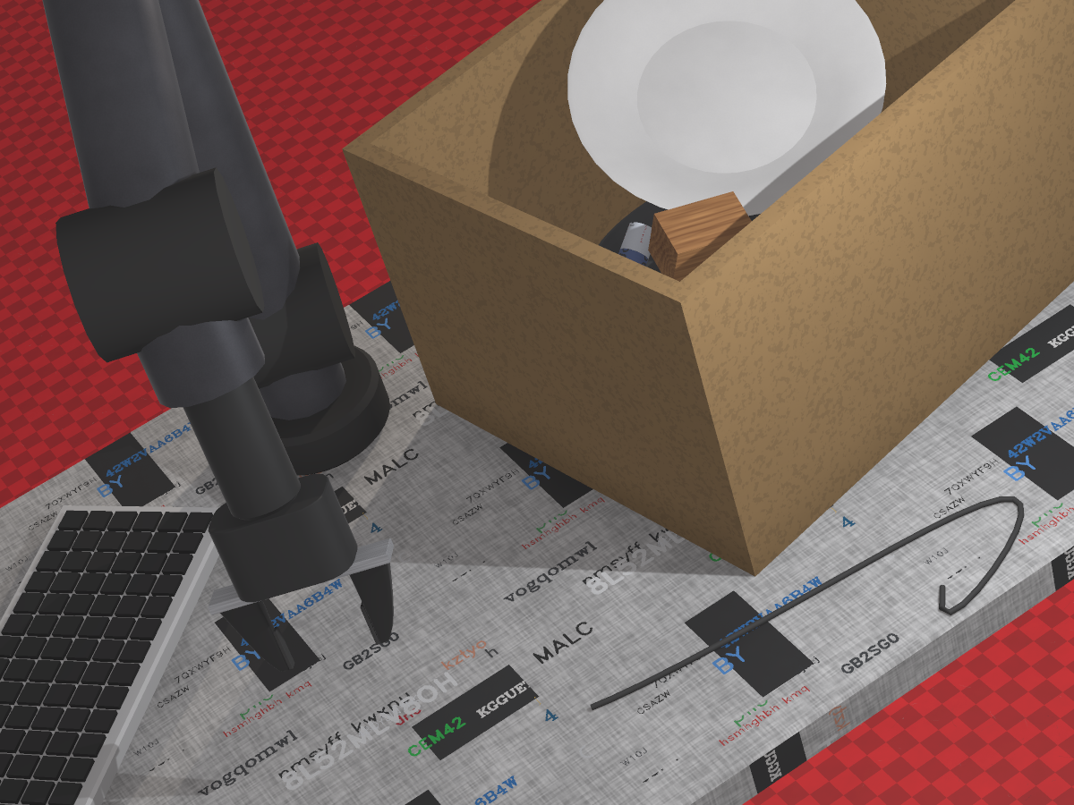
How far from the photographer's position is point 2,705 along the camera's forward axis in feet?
5.09

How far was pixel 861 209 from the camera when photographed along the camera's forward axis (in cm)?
143.8

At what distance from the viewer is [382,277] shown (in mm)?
3376

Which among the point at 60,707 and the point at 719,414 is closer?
the point at 719,414

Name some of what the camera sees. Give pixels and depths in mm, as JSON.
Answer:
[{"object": "plate", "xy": [722, 94], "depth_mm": 1562}]

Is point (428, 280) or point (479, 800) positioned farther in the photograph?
point (428, 280)

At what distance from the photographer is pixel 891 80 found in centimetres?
175.7

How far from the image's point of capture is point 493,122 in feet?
5.30

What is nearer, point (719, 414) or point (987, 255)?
point (719, 414)

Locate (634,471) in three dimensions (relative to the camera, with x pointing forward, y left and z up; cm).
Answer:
(153.0, -6.0, -4.3)

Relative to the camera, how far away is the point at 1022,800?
96.98 inches

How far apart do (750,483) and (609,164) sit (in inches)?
8.77

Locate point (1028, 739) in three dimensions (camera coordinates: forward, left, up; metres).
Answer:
(2.518, -0.502, -0.344)

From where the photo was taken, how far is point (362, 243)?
11.309ft

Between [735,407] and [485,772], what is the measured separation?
257mm

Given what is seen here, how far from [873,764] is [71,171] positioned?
1.78 metres

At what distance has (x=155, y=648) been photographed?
1559mm

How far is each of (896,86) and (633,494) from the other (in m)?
0.40
